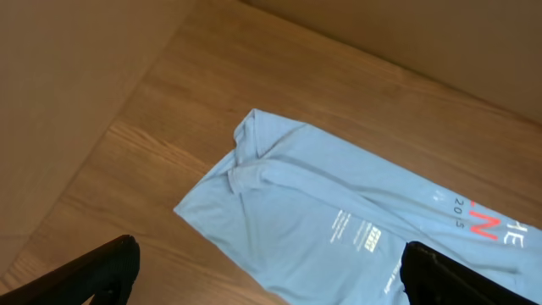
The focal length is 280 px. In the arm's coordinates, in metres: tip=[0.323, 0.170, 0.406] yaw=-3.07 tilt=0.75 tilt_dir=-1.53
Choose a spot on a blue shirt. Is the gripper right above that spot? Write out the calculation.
Blue shirt: pixel (311, 210)
Spot straight below the gripper: (263, 238)
Offset right in the image ~ 0.089 m
Offset up in the image ~ 0.051 m
Image right, in the arm's axes = (cos(yaw), sin(yaw)) = (cos(-3.07), sin(-3.07)) = (-0.997, -0.072)
Image up, in the arm's axes = (-sin(yaw), cos(yaw)) = (0.072, -0.997)
Move = offset right * image right + offset up * image up = 0.089 * (-0.997, -0.072) + 0.051 * (0.072, -0.997) = (-0.085, -0.057) m
Goal = tip + move = (0.323, 0.170) + (-0.085, -0.057) = (0.238, 0.113) m
Distance to move = sqrt((-0.085)**2 + (-0.057)**2) = 0.102 m
Lined up (within 0.02 m)? 0.102 >= 0.02, so no
